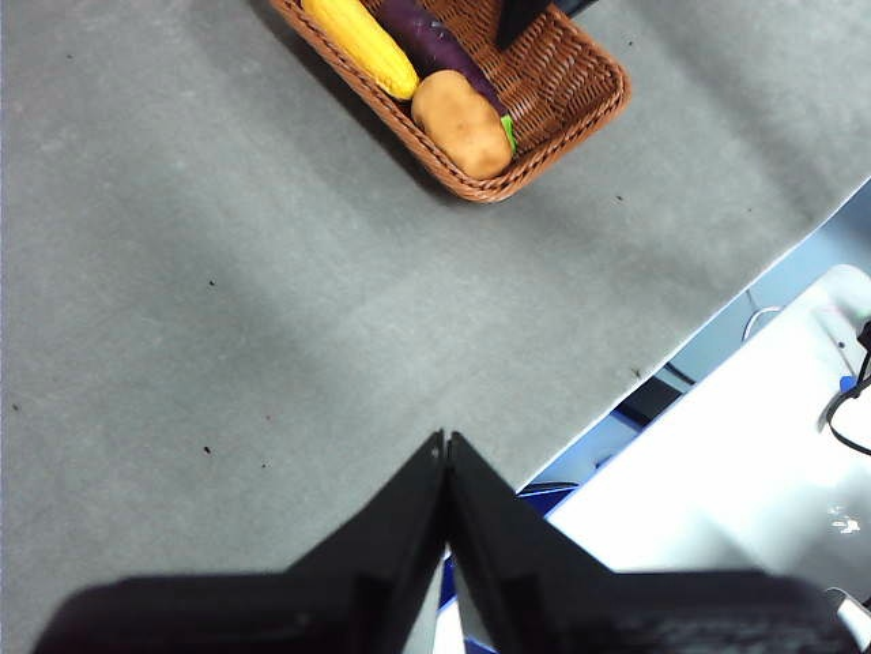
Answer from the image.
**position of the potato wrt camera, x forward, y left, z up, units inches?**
[18.7, -0.1, 6.6]

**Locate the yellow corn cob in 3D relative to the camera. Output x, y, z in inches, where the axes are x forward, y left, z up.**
[19.2, 3.1, 9.5]

